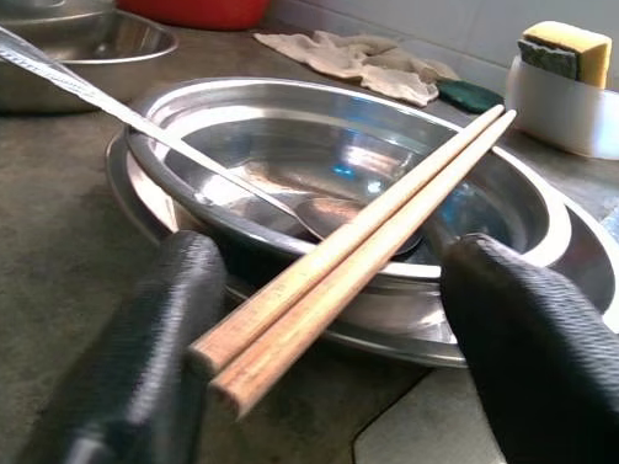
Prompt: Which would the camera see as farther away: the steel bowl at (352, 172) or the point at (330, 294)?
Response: steel bowl at (352, 172)

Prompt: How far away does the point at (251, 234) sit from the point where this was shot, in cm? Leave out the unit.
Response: 11.9

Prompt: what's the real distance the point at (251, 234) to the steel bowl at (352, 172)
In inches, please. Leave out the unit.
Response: 4.4

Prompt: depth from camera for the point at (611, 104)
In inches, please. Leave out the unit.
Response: 14.4

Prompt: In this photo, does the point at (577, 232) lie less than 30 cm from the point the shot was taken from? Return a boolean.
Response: true

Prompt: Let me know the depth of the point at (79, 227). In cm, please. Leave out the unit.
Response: 17.2

